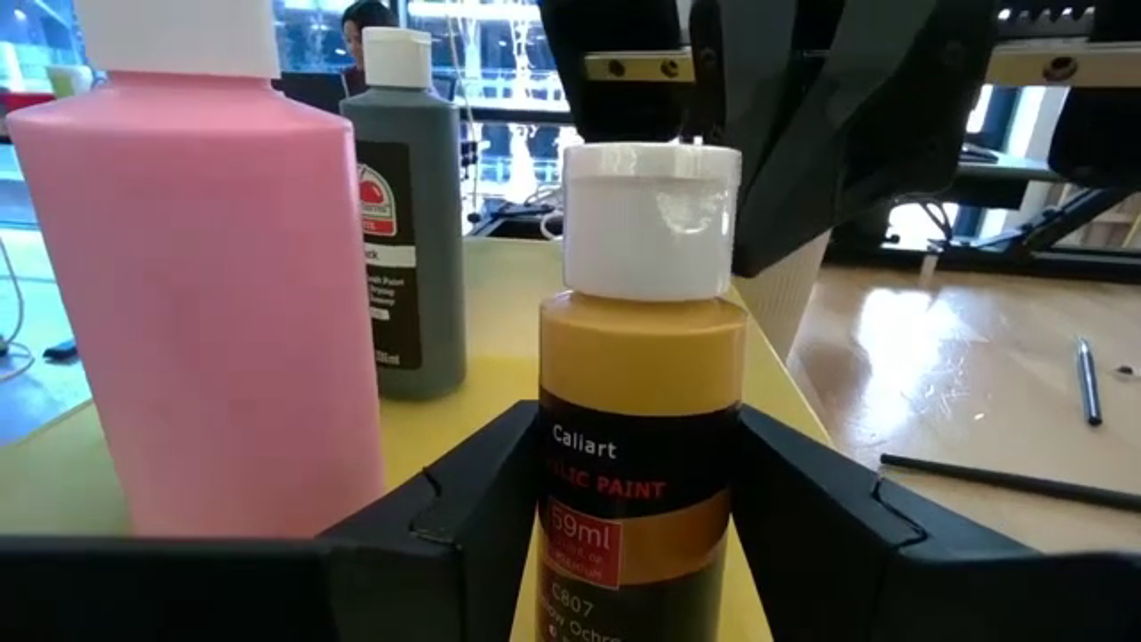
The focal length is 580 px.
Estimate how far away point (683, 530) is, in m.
0.086
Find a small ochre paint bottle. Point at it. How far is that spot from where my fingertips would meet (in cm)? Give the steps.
Where the fingertips would meet: at (629, 427), depth ~ 11.0 cm
Small ochre paint bottle: at (644, 329), depth ~ 8.0 cm
Forward = object depth - fingertip depth = 8.0 - 11.0 = -3.0 cm
Right of the fingertips ~ -0.1 cm
Down from the fingertips ~ -1.9 cm
Distance = sqrt(forward**2 + right**2 + down**2) = sqrt((-3.0)**2 + (-0.1)**2 + (-1.9)**2) = 3.6 cm
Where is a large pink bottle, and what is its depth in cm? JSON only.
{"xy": [191, 172], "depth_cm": 9.4}
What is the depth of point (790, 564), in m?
0.078
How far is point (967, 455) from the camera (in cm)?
25.2
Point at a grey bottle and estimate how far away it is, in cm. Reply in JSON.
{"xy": [405, 122], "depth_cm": 22.6}
